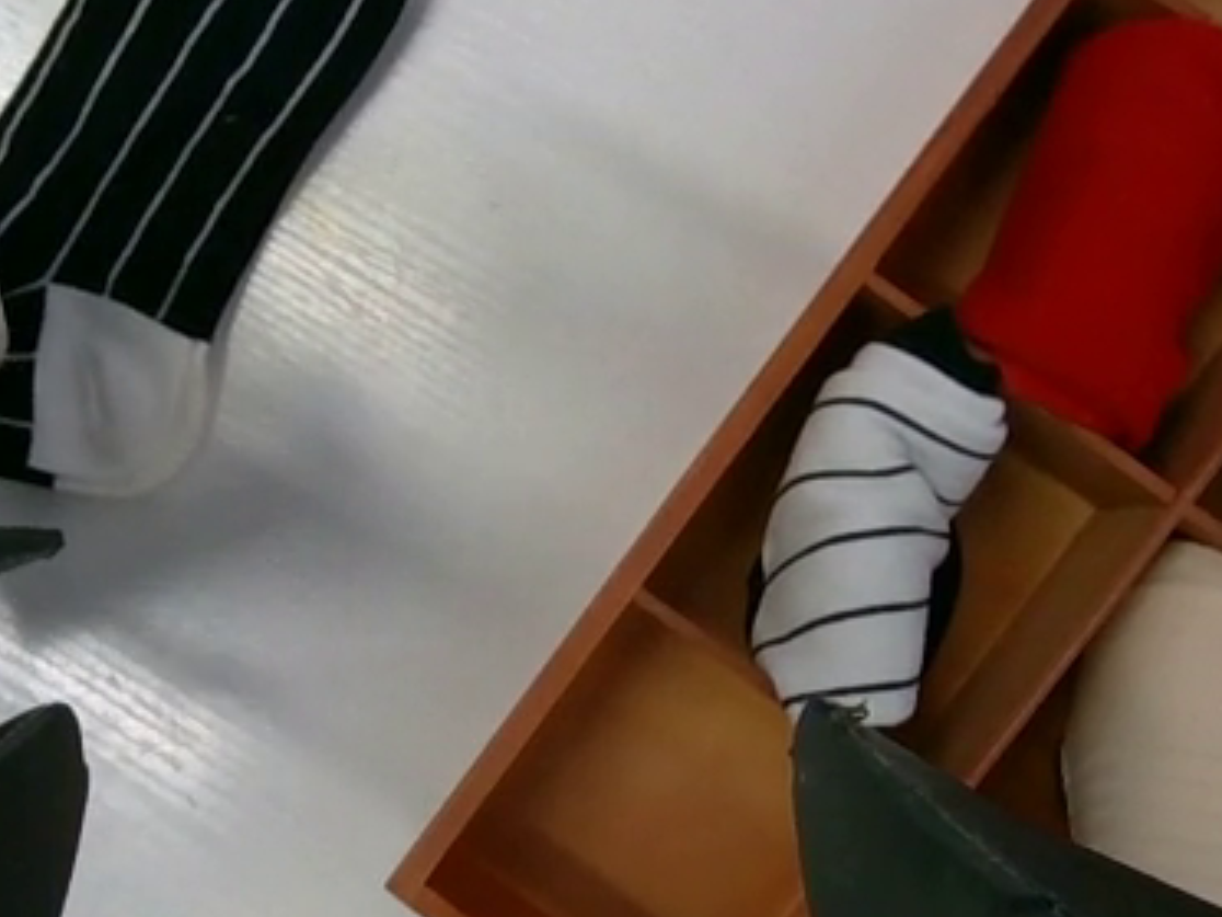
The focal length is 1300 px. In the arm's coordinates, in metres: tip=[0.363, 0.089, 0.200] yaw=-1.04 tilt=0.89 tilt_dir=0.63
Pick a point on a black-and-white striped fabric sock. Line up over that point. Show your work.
Black-and-white striped fabric sock: pixel (898, 438)
Going straight down, the gripper lands at: (540, 664)
Gap right in the image: about 0.078 m
Gap up in the image: about 0.049 m
Image right, in the arm's axes = (cos(yaw), sin(yaw)) = (cos(-1.04), sin(-1.04)) = (0.506, -0.862)
Image up, in the arm's axes = (-sin(yaw), cos(yaw)) = (0.862, 0.506)
Move = gap right * image right + gap up * image up = 0.078 * (0.506, -0.862) + 0.049 * (0.862, 0.506) = (0.082, -0.042) m
Goal = tip + move = (0.363, 0.089) + (0.082, -0.042) = (0.445, 0.047) m
Distance to move = sqrt(0.082^2 + (-0.042)^2) = 0.092 m
Lined up before the move (within 0.02 m)? 0.092 >= 0.02, so no
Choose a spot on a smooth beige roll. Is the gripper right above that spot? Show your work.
Smooth beige roll: pixel (1220, 685)
Going straight down, the gripper lands at: (540, 664)
Gap right in the image: about 0.144 m
Gap up in the image: about -0.003 m
Image right, in the arm's axes = (cos(yaw), sin(yaw)) = (cos(-1.04), sin(-1.04)) = (0.506, -0.862)
Image up, in the arm's axes = (-sin(yaw), cos(yaw)) = (0.862, 0.506)
Move = gap right * image right + gap up * image up = 0.144 * (0.506, -0.862) + (-0.003) * (0.862, 0.506) = (0.070, -0.126) m
Goal = tip + move = (0.363, 0.089) + (0.070, -0.126) = (0.433, -0.037) m
Distance to move = sqrt(0.070^2 + (-0.126)^2) = 0.144 m
Lined up (within 0.02 m)? 0.144 >= 0.02, so no
